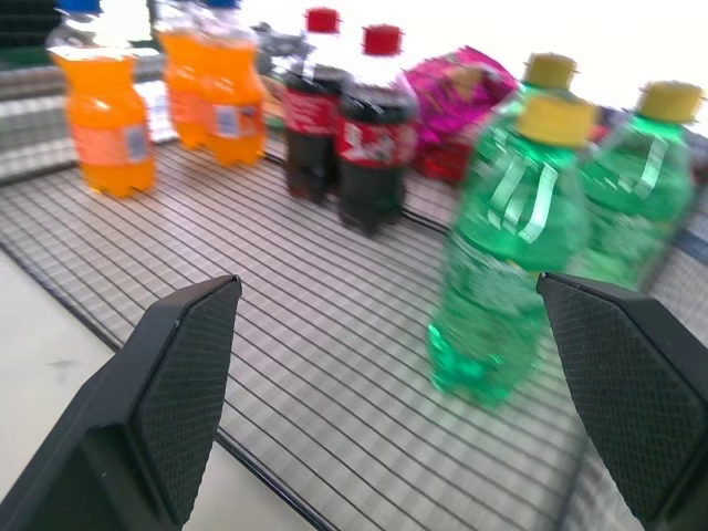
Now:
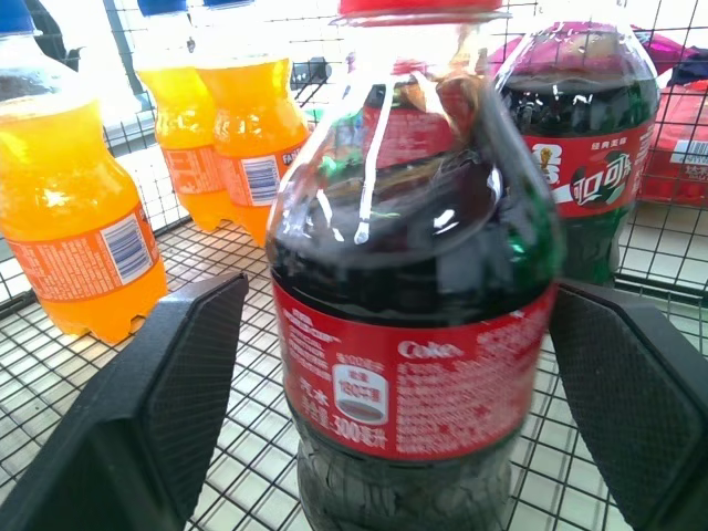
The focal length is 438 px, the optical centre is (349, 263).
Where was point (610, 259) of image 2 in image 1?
[393, 196]
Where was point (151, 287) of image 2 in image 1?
[145, 171]
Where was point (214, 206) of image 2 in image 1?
[194, 132]
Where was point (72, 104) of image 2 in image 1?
[121, 54]
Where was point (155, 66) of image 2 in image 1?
[171, 33]
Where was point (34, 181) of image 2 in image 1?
[92, 93]
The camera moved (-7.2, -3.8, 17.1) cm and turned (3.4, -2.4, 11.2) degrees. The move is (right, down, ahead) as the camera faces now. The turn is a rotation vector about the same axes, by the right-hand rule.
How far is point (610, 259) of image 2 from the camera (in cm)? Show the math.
In image 1: (393, 196)
Lens distortion: small
With the camera's turn undone = (393, 196) rotated by (-3.4, 2.4, -11.2) degrees = (400, 213)
Disparity in x = 400 - 610 = -210 px
Pixels from centre = 400 - 349 = 51 px
Depth = (focal length * move right - pixels from centre * move ahead) / disparity = (438 * (-7.2) - 51 * 17.1) / (-210) = (-3153.6 - 872.1) / (-210) = -4025.7 / (-210) = 19.2 cm
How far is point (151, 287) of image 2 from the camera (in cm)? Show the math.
In image 1: (145, 171)
Lens distortion: small
With the camera's turn undone = (145, 171) rotated by (-3.4, 2.4, -11.2) degrees = (157, 237)
Disparity in y = 237 - 287 = -50 px
Pixels from centre = 237 - 263 = -26 px
Depth = (focal length * move down - pixels from centre * move ahead) / disparity = (438 * (-3.8) - (-26) * 17.1) / (-50) = (-1664.4 - (-444.6)) / (-50) = -1219.8 / (-50) = 24.4 cm
